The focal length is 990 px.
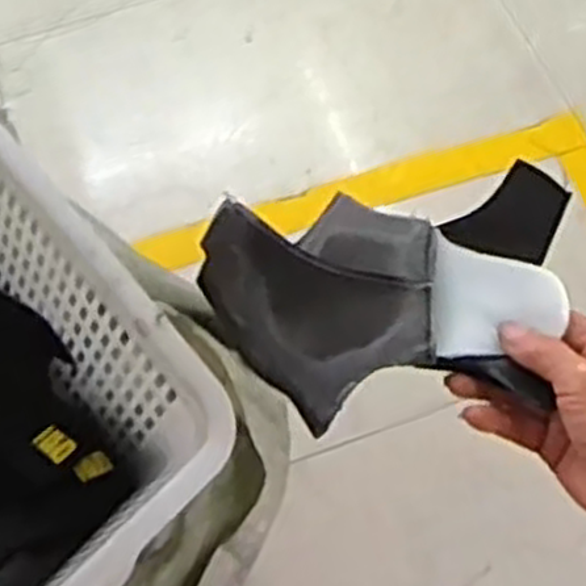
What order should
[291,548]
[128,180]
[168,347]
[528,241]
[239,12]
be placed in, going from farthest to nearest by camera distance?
[239,12], [128,180], [291,548], [168,347], [528,241]

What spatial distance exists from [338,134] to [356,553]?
0.591 metres

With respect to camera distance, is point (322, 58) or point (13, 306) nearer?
point (13, 306)

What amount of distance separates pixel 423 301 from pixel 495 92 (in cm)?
95.8

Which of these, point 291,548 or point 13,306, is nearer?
point 13,306

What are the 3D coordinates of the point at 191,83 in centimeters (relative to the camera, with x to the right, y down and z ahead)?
(-15.4, -31.8, 148.6)

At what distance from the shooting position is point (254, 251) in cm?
60.0

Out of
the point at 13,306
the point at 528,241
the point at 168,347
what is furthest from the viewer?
the point at 13,306

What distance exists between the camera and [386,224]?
0.610m

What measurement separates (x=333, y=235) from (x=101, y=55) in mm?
1001

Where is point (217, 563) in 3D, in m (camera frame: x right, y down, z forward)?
(-0.054, 0.192, 0.724)

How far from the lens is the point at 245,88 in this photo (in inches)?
58.13

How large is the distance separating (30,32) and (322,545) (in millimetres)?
902

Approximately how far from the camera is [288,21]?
1544 millimetres

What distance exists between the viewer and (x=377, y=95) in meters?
1.473

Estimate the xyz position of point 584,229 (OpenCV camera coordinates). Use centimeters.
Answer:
(40.1, -8.9, 138.1)

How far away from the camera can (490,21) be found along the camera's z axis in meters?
1.509

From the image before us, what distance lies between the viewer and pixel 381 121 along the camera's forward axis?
1453 millimetres

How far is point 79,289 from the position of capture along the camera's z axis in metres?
0.740

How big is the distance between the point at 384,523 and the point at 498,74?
68.6 centimetres

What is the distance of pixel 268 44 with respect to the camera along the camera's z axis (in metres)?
1.521

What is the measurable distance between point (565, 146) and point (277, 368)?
951mm

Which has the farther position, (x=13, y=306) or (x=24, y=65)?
(x=24, y=65)
